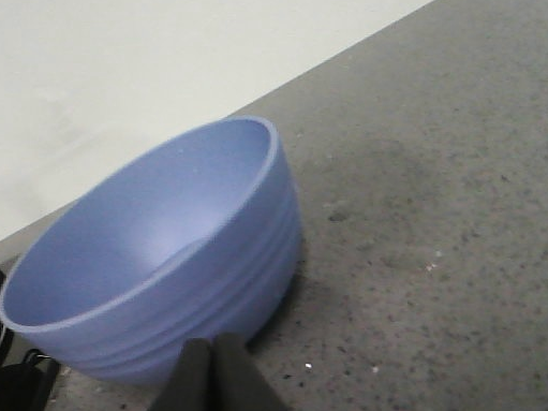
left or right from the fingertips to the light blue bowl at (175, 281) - left
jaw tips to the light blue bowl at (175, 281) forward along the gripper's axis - 2.4 inches
